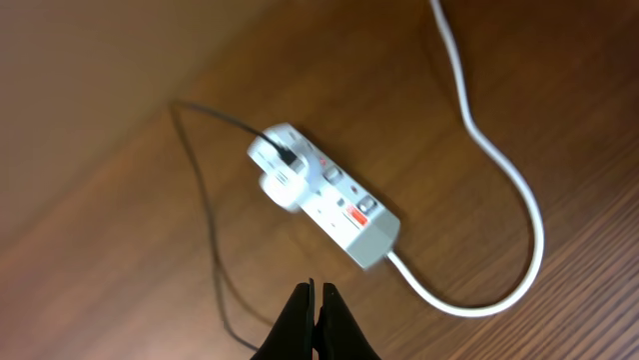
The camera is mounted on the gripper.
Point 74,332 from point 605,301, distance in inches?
I'd say 23.9 inches.

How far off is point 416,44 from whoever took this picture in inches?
The depth is 17.0 inches.

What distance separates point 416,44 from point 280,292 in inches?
approx 14.3 inches

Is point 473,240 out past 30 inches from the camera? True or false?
False.

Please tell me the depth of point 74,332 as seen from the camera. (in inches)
I'd estimate 16.7 inches.

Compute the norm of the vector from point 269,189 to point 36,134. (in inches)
It's about 13.0 inches.

